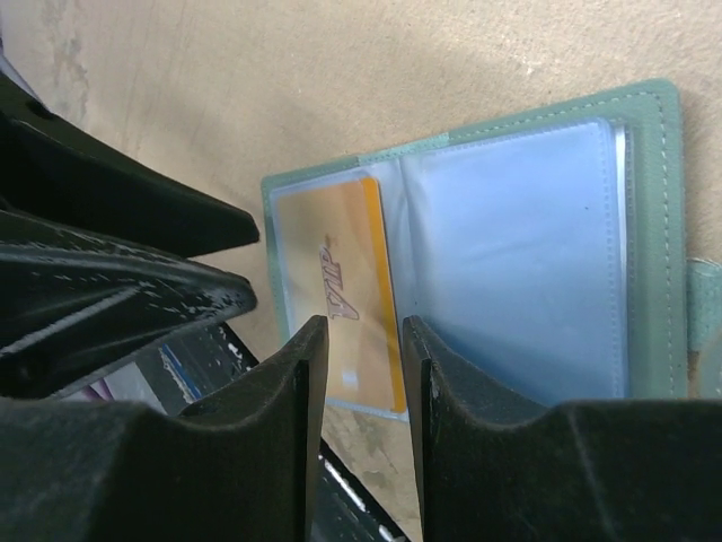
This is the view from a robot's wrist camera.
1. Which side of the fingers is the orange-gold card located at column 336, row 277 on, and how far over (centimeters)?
1.1 cm left
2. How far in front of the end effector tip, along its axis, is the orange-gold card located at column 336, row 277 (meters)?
0.025 m
